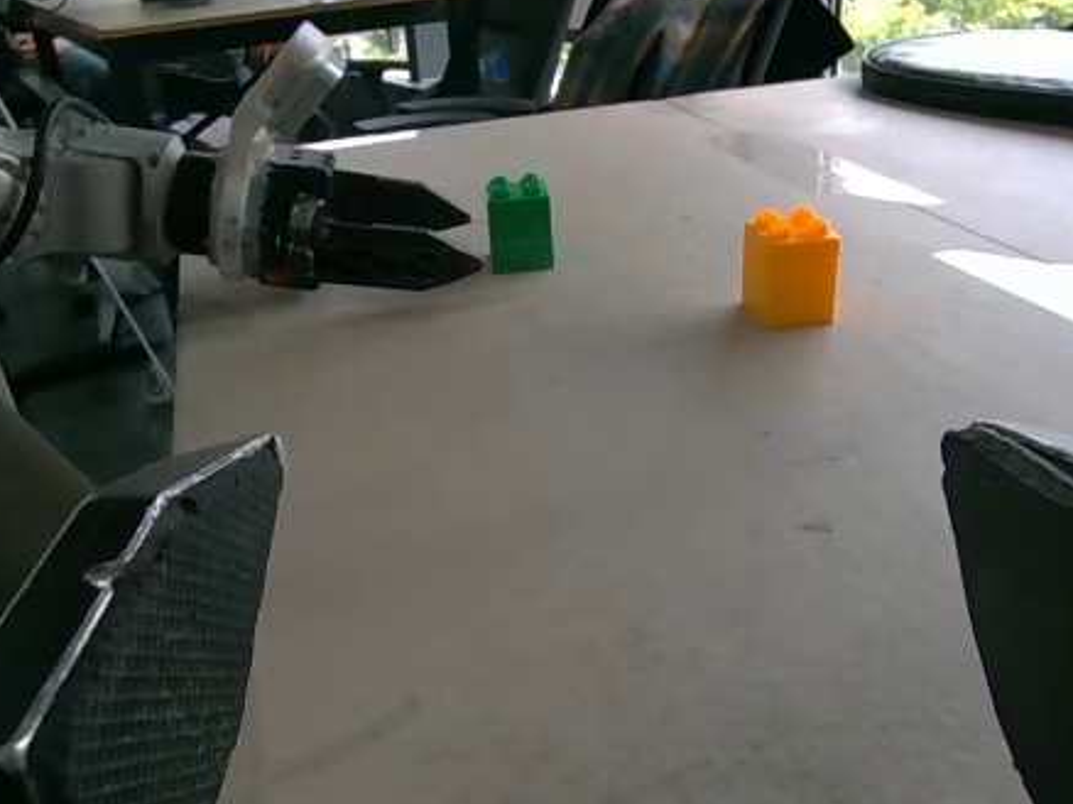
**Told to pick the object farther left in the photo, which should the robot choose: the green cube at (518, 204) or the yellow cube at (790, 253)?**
The green cube.

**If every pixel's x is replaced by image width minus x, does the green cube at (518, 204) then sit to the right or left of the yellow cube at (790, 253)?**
Right.

